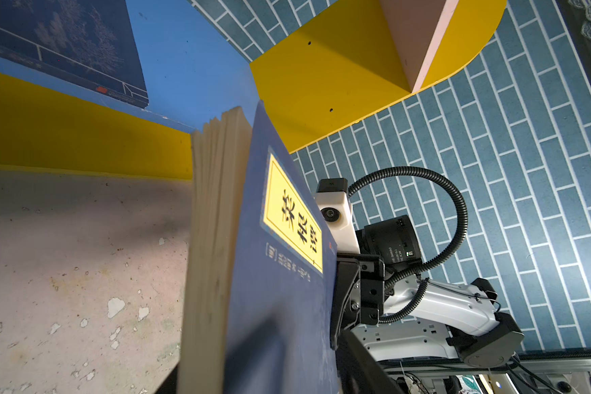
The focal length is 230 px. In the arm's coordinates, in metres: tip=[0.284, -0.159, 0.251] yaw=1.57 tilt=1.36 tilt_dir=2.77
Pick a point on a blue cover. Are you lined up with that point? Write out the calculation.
Blue cover: pixel (279, 353)
Going straight down, the gripper lands at: (22, 379)
Gap right in the image ~ 0.001 m
Gap up in the image ~ -0.004 m
Image right, in the arm's axes = (cos(yaw), sin(yaw)) = (cos(1.57), sin(1.57)) = (0.001, 1.000)
Image up, in the arm's axes = (-sin(yaw), cos(yaw)) = (-1.000, 0.001)
Move = gap right * image right + gap up * image up = 0.001 * (0.001, 1.000) + (-0.004) * (-1.000, 0.001) = (0.004, 0.001) m
Target = tip + move = (0.284, -0.159) + (0.004, 0.001) = (0.288, -0.158) m
Distance to move = sqrt(0.004**2 + 0.001**2) = 0.004 m
Lined up (within 0.02 m)? 0.004 < 0.02, so yes
